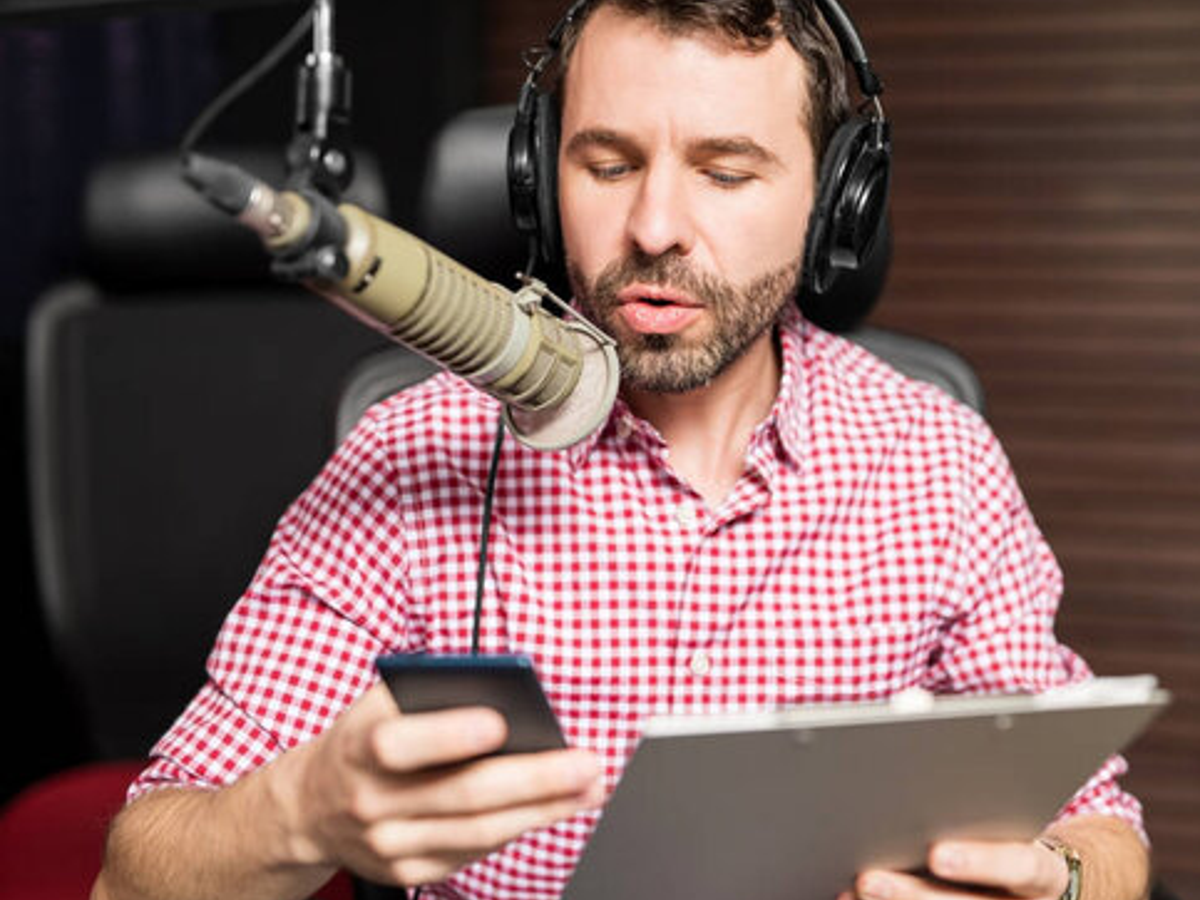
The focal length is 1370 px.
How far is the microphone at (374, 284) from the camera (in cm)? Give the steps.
Edge pixels: (197, 154), (598, 433)
Real size across the line of sight: about 22.8 cm
Size in the image = sqrt((598 - 197)^2 + (433 - 154)^2) = 489 px
Distance = focal length * real size / size in the image = 1370 * 22.8 / 489 = 63.9 cm
